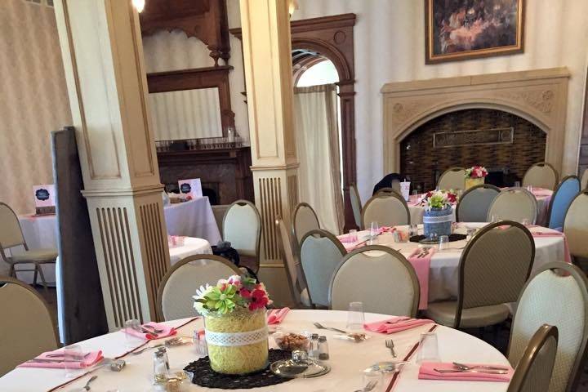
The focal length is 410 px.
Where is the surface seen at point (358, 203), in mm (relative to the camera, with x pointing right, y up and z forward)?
(768, -93, 4930)

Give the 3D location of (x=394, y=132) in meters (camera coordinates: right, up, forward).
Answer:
(1.49, 0.94, 6.13)

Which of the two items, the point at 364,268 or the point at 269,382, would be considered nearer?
the point at 269,382

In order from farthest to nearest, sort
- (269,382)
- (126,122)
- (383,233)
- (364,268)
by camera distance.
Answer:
(383,233) > (126,122) > (364,268) > (269,382)

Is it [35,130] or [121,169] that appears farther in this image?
[35,130]

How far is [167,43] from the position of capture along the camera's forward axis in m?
6.95

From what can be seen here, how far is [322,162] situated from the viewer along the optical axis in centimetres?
727

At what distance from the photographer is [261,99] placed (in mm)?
3592

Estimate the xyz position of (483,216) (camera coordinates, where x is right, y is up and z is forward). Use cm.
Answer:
(181, -20, 391)

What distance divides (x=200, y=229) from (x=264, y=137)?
2205 millimetres

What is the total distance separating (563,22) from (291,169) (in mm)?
4303

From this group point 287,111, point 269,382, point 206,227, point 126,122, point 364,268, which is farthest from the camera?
point 206,227

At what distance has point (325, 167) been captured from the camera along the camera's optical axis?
7.27 metres

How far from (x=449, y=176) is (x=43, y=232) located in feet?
16.3

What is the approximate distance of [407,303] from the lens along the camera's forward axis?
176cm

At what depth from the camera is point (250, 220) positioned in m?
3.71

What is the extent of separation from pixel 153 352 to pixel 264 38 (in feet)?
9.21

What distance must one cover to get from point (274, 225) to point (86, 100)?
194 cm

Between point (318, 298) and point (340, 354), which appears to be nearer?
point (340, 354)

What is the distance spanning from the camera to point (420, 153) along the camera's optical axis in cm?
631

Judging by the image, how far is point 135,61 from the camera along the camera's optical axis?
2352 millimetres

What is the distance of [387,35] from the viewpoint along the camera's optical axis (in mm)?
6020

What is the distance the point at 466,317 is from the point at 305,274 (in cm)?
91
